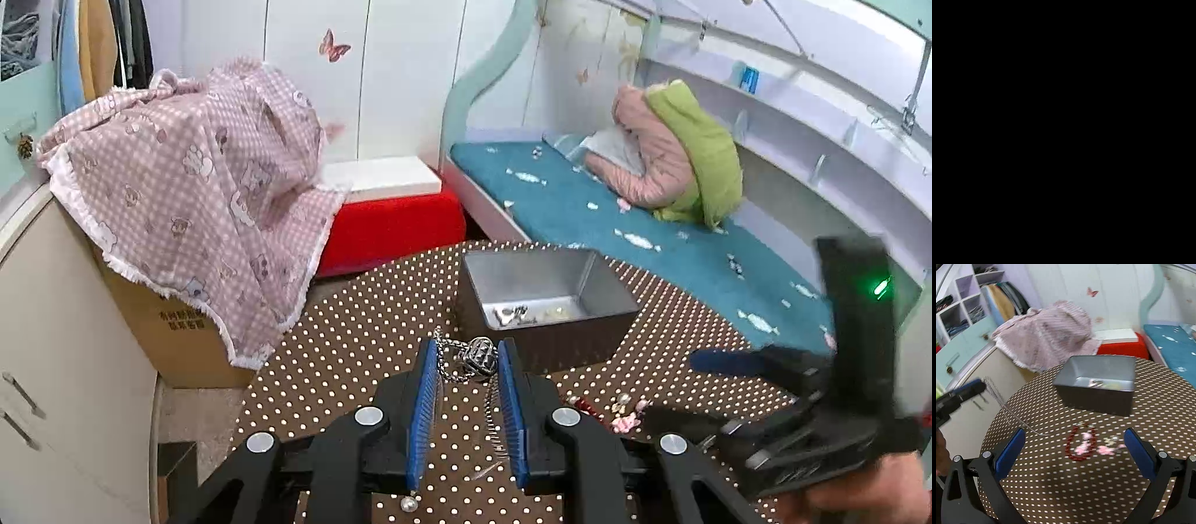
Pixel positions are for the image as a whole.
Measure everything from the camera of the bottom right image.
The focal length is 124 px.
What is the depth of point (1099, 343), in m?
1.128
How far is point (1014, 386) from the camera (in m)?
1.045
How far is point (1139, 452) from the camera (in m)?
0.077
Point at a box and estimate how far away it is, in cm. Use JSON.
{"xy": [1094, 388], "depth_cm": 18.6}
